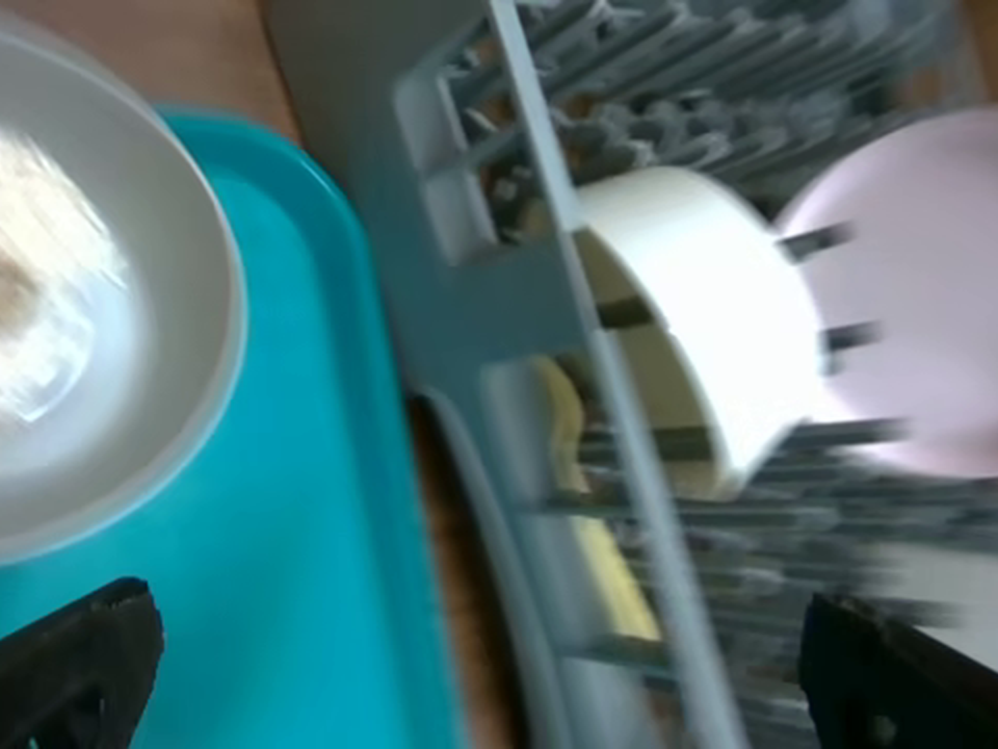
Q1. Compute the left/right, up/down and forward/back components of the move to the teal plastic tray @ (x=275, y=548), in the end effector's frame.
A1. 6.9 centimetres left / 8.1 centimetres down / 10.9 centimetres forward

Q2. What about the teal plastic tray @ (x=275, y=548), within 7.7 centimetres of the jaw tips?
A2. no

